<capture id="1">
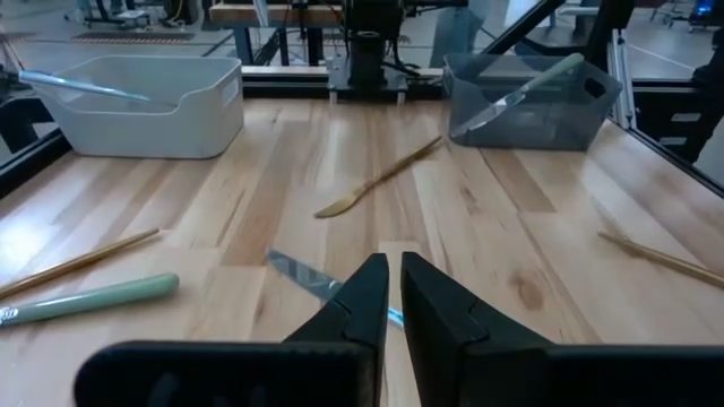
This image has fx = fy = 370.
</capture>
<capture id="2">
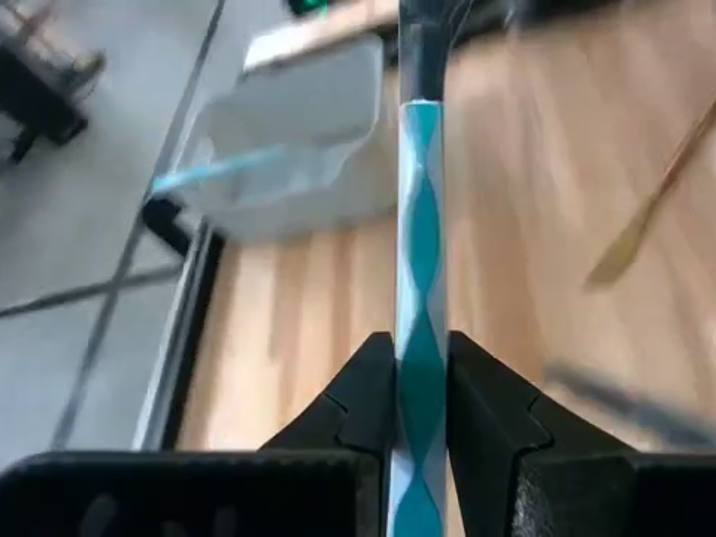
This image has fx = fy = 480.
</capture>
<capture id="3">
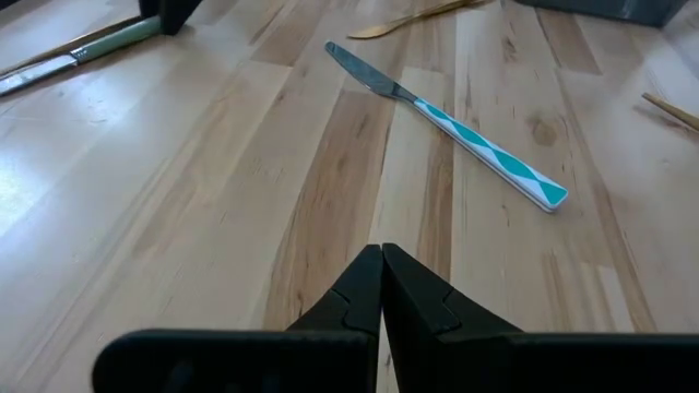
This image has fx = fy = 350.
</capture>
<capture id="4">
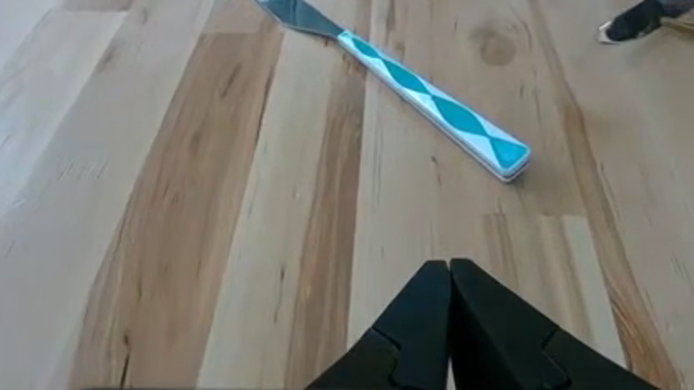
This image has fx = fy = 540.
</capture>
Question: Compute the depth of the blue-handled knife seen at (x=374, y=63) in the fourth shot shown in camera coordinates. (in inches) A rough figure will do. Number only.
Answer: 10

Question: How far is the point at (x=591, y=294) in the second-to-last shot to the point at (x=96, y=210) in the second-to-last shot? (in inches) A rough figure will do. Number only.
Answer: 10

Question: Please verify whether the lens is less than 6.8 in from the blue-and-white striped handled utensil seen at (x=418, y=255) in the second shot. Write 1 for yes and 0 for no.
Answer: 1

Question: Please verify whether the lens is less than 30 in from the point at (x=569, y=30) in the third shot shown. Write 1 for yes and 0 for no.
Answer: 1

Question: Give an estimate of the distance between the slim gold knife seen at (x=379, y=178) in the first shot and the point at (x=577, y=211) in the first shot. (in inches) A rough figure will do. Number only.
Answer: 8

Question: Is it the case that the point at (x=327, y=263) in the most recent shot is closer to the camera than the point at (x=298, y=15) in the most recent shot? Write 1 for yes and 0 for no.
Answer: 1

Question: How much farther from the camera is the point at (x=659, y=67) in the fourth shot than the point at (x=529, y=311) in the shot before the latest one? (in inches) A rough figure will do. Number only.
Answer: 3

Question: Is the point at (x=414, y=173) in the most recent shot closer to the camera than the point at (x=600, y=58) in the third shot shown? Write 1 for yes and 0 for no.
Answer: 1

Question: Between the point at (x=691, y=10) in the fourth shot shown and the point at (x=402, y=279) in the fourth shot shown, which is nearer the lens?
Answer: point at (x=402, y=279) in the fourth shot shown

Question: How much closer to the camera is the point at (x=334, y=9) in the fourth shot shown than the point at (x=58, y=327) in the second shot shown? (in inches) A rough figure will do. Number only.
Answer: 70

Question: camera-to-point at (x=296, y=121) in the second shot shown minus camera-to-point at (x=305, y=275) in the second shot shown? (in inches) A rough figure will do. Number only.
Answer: 3

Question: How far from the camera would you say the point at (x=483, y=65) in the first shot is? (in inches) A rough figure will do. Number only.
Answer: 20

